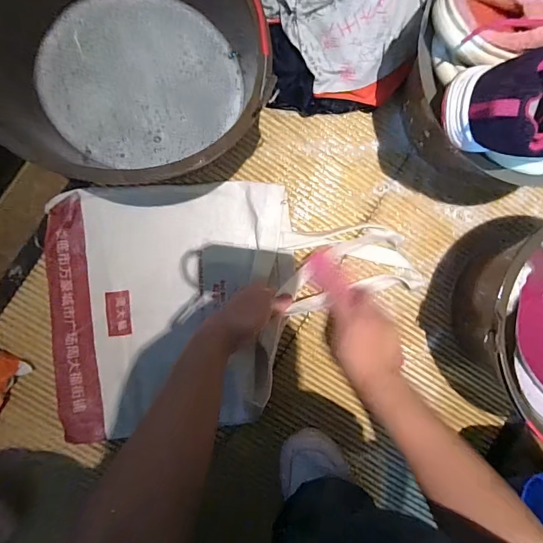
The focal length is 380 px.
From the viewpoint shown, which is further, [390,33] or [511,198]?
[511,198]

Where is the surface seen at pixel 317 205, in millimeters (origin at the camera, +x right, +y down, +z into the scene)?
(69, -97, 540)

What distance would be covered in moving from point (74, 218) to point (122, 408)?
0.859ft

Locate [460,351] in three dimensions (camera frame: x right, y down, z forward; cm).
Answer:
(28.6, 11.9, 55.0)

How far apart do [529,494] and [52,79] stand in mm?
701

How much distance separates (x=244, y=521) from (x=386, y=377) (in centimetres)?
27.8

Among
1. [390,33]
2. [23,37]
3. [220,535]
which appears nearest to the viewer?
[23,37]

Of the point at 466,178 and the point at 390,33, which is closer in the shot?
the point at 390,33

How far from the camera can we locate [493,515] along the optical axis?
0.344 metres

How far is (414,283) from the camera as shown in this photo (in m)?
0.544

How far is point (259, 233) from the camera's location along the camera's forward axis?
20.58 inches

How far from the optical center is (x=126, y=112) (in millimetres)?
439

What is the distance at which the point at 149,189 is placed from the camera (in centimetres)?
53.2

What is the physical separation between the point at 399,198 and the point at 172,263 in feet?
1.120

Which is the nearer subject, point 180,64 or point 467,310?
point 180,64

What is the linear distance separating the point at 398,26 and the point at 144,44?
12.36 inches

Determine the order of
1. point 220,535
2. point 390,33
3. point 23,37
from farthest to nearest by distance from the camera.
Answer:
point 220,535 > point 390,33 > point 23,37

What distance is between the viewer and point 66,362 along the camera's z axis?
545 mm

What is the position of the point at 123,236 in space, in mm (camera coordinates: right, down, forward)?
(-200, -50, 537)

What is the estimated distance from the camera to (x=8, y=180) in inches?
21.54

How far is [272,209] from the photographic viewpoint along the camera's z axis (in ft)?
1.692

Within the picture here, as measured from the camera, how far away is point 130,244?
0.539 meters

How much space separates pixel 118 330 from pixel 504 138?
0.506 meters
